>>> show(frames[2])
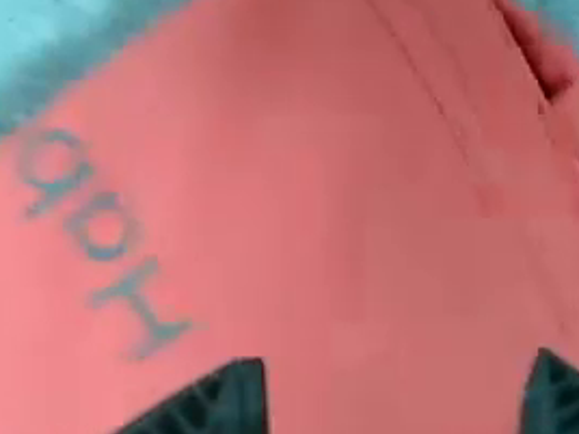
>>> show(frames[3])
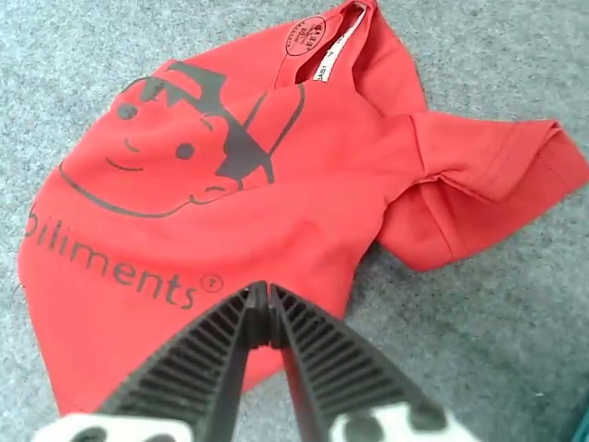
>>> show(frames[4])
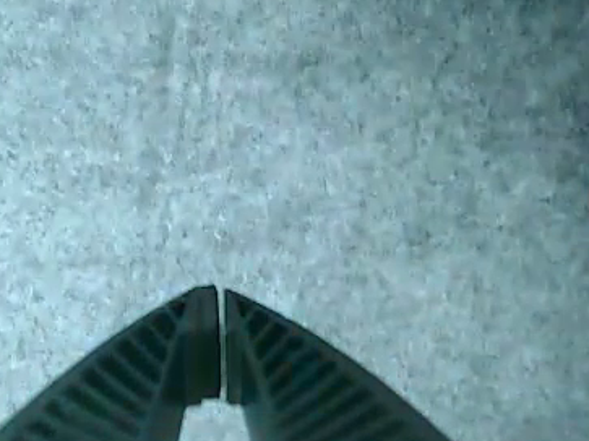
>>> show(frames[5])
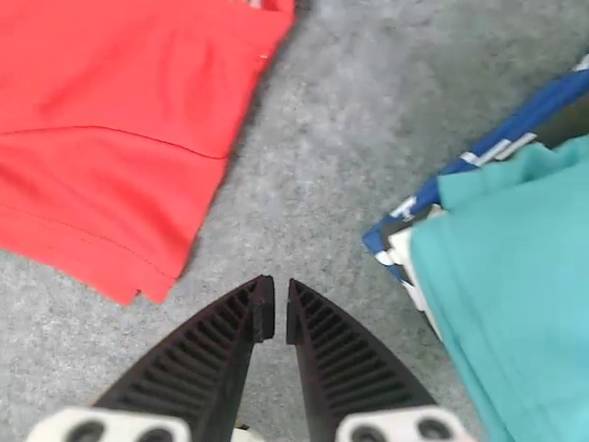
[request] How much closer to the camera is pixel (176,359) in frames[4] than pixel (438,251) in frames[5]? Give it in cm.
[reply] 7.1cm.
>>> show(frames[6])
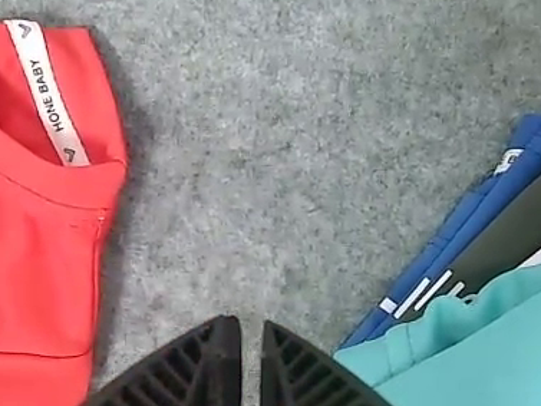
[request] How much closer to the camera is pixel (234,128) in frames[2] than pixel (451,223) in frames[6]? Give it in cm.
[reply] 6.0cm.
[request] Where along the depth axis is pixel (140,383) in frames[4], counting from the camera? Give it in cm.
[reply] 10.5cm.
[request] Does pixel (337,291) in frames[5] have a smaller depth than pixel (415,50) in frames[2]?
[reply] No.
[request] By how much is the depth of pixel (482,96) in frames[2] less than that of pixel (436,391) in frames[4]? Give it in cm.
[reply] 4.9cm.
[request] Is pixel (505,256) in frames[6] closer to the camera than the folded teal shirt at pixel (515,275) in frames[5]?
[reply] No.
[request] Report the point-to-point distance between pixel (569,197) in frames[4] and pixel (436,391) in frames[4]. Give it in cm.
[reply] 7.1cm.
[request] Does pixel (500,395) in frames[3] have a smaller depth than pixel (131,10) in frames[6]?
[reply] Yes.
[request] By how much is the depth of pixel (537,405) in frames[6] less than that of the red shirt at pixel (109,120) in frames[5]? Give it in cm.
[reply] 2.8cm.
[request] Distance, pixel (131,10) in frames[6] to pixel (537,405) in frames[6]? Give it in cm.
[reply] 19.0cm.
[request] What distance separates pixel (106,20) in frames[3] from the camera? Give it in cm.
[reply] 25.5cm.
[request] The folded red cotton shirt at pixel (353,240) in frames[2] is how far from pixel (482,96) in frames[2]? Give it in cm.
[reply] 3.7cm.
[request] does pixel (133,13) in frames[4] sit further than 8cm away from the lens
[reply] Yes.
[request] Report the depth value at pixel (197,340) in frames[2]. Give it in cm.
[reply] 19.4cm.
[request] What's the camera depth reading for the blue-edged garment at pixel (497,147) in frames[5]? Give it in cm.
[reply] 21.3cm.
